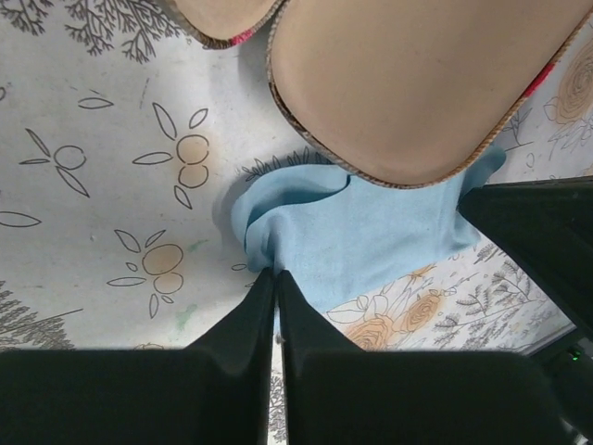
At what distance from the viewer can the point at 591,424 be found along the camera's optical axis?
13.62 inches

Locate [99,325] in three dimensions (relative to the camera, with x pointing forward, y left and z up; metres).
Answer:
(0.124, 0.063, -0.033)

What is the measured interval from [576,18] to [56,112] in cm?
12.2

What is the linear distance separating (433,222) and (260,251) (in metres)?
0.088

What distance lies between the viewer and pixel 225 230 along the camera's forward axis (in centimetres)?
13.1

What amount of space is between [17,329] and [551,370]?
1.405ft

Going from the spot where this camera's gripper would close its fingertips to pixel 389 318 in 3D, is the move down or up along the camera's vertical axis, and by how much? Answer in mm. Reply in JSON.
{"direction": "down", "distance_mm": 31}

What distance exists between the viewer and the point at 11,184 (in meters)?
0.093

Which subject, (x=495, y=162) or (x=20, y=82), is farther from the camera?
(x=495, y=162)

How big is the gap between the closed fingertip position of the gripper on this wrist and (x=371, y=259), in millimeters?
47

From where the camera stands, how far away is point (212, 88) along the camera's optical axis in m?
0.107

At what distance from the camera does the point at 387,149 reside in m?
0.102

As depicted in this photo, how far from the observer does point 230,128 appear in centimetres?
11.5

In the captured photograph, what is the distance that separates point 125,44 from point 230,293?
3.47 inches

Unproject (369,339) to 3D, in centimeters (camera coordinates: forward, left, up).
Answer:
(21.2, -3.8, -6.2)

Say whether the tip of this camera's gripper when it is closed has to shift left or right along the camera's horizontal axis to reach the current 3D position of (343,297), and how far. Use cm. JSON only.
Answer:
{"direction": "right", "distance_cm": 2.8}

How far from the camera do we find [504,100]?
0.319ft

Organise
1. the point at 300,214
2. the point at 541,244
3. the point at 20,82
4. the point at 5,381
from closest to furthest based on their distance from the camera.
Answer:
the point at 5,381 < the point at 20,82 < the point at 300,214 < the point at 541,244

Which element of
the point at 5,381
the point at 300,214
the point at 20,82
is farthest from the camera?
the point at 300,214

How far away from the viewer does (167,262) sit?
0.126 meters

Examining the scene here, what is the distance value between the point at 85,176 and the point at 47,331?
5.1cm

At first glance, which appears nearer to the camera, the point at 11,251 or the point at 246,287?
the point at 11,251

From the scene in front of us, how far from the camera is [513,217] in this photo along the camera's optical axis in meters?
0.172

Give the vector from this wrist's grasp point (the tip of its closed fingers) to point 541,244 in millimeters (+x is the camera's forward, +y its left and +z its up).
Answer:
(18, -109, 11)

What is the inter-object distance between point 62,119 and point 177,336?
0.274ft

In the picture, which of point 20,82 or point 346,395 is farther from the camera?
point 20,82

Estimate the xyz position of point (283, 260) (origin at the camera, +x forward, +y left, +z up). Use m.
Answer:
(0.145, 0.005, -0.014)
